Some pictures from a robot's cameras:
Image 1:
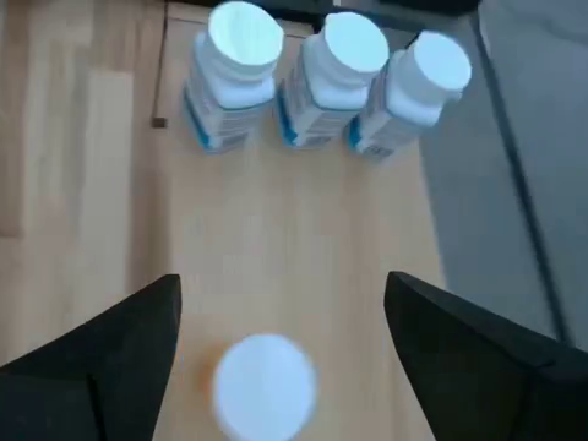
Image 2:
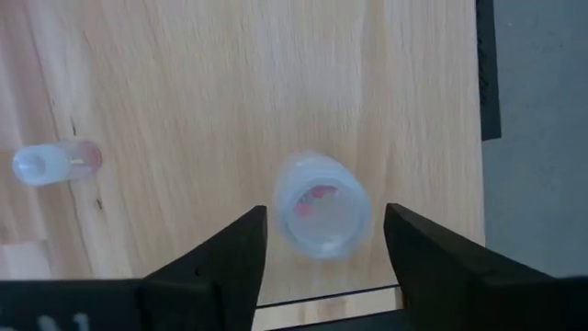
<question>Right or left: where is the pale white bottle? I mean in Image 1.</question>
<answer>right</answer>
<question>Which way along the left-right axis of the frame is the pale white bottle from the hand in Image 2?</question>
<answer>left</answer>
